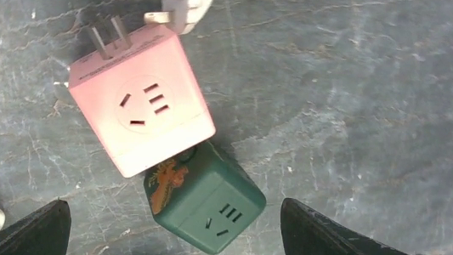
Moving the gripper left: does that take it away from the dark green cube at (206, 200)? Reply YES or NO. YES.
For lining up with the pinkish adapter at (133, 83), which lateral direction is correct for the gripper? Left.
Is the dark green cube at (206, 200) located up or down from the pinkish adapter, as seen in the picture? Down.
